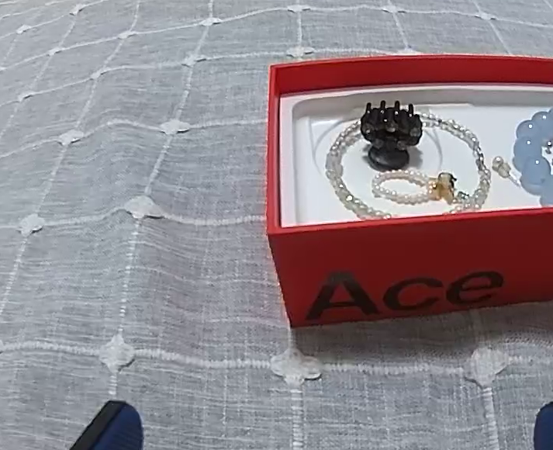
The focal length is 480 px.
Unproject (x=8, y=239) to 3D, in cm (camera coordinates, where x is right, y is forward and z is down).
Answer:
(-14.5, 22.8, 0.4)

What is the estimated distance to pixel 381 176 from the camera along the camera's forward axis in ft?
0.57

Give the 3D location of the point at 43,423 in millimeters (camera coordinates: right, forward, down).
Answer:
(-95, 162, 75)

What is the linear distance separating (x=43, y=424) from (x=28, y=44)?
37.6 centimetres

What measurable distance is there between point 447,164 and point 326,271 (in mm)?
68

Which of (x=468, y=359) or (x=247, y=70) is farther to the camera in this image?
(x=247, y=70)

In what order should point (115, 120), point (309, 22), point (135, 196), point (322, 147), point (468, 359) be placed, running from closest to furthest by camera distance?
point (468, 359) < point (322, 147) < point (135, 196) < point (115, 120) < point (309, 22)

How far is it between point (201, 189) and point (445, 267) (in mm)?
126

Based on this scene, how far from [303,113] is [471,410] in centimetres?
13.3

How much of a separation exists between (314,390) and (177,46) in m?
0.27

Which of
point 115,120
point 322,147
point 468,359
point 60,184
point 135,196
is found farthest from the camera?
point 115,120

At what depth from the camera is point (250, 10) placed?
1.155 feet

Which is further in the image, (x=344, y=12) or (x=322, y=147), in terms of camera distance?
(x=344, y=12)

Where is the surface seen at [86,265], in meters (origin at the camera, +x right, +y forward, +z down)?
(-0.087, 0.207, 0.017)

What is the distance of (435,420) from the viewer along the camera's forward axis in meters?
0.14

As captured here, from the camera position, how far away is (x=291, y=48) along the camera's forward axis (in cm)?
30.3

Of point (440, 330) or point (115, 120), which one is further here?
point (115, 120)

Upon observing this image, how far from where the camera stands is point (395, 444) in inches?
5.58

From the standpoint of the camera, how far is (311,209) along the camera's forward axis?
16.5 cm

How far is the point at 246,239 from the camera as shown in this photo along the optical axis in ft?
0.68

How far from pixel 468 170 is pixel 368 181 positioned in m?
0.04

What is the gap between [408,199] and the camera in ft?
0.54

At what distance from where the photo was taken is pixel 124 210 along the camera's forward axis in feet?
0.73
